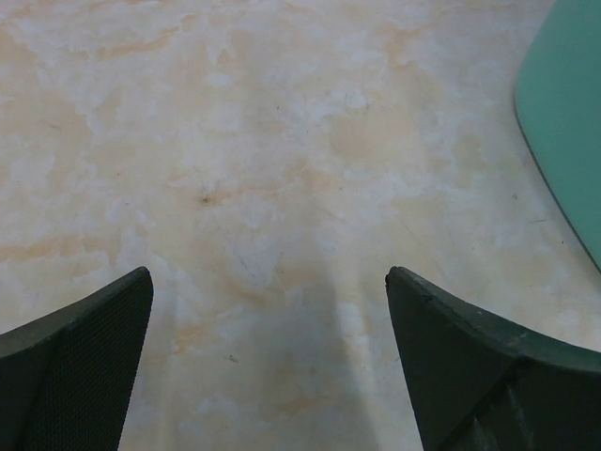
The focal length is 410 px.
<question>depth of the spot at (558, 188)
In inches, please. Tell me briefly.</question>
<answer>The spot at (558, 188) lies at roughly 8.1 inches from the camera.</answer>
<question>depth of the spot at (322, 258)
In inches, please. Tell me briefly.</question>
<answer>The spot at (322, 258) lies at roughly 7.8 inches from the camera.</answer>
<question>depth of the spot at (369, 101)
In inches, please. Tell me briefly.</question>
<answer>The spot at (369, 101) lies at roughly 9.5 inches from the camera.</answer>
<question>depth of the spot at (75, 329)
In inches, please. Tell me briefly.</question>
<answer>The spot at (75, 329) lies at roughly 3.5 inches from the camera.</answer>
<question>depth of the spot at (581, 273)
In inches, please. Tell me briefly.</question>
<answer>The spot at (581, 273) lies at roughly 7.7 inches from the camera.</answer>
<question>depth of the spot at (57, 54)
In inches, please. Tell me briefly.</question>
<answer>The spot at (57, 54) lies at roughly 10.3 inches from the camera.</answer>
